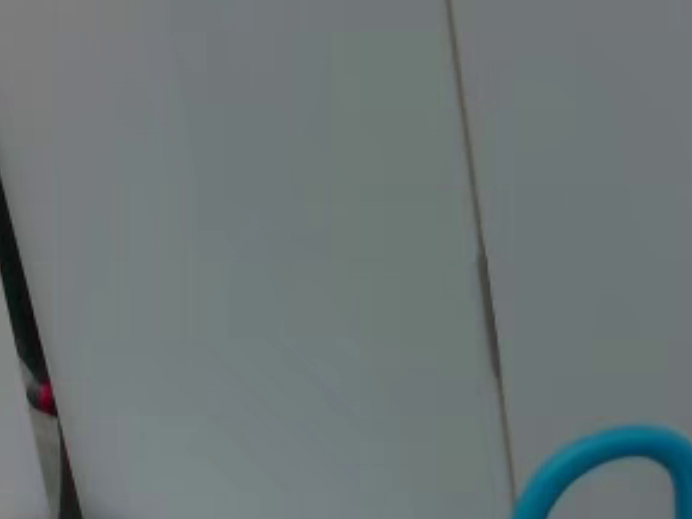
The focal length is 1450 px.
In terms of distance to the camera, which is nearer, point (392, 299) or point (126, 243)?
point (392, 299)

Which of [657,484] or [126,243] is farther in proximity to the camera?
[126,243]

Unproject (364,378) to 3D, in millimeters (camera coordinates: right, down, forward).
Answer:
(7, 49, 596)

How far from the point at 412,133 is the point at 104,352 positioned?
32.0 cm

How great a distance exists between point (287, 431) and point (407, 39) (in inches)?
8.48

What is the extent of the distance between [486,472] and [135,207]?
257 mm

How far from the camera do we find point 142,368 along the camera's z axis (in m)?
0.76

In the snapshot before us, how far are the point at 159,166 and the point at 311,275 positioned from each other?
0.12m

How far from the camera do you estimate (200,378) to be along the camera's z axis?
28.02 inches

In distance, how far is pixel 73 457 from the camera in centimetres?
86.7

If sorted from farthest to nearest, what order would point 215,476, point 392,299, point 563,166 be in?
1. point 215,476
2. point 392,299
3. point 563,166

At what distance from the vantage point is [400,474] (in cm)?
59.3

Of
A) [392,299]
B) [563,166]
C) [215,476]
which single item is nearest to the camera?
[563,166]

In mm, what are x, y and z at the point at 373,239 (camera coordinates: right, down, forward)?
(11, -8, 566)

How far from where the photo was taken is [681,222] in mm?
436

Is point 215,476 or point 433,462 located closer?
point 433,462

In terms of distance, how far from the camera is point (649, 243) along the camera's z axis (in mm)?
448

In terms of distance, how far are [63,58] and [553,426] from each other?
0.35m

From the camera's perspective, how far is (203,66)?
0.63 meters

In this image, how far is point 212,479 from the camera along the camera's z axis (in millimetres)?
731

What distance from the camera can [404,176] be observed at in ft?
1.77

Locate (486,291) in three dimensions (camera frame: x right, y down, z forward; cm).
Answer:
(5.0, 1.2, 51.9)

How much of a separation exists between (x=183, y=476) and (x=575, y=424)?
1.018 ft
